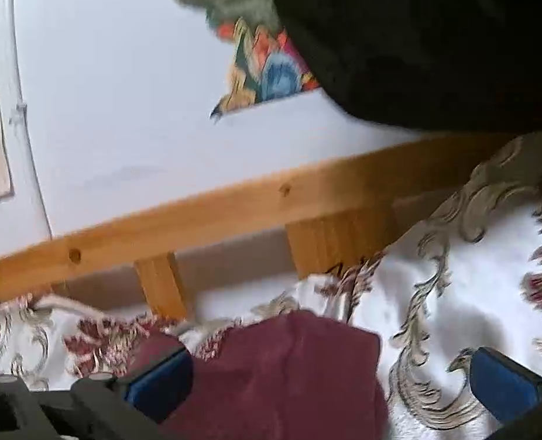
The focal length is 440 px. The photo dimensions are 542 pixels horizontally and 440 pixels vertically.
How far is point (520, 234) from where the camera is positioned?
26.7cm

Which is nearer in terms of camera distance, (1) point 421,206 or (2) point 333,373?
(2) point 333,373

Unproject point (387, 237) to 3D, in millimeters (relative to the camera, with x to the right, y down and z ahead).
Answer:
(126, 19, 458)

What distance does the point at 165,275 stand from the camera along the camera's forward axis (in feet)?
1.67

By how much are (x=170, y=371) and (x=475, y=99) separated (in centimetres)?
20.4

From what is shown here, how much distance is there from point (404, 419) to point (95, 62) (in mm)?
574

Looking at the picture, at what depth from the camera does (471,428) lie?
0.20 metres

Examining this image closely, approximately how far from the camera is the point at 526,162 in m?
0.31

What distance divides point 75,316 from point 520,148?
0.54m

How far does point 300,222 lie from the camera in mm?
473

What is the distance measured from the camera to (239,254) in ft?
1.67

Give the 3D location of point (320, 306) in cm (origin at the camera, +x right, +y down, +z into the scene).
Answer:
(4.7, 8.3, 41.3)

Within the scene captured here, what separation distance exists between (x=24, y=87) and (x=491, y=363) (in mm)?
693

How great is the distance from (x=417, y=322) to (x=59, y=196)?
52.7cm

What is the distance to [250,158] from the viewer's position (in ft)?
1.76

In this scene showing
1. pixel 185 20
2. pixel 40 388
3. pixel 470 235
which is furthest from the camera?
pixel 185 20

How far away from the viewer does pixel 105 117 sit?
56.4 cm

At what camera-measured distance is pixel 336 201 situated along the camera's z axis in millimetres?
462

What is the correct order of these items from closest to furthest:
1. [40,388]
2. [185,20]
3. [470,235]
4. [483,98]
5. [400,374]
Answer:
[483,98] → [400,374] → [470,235] → [40,388] → [185,20]

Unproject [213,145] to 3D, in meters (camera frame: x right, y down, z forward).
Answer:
(-0.073, -0.093, 0.544)

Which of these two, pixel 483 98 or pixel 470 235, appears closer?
pixel 483 98

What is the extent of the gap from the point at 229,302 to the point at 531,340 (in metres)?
0.37
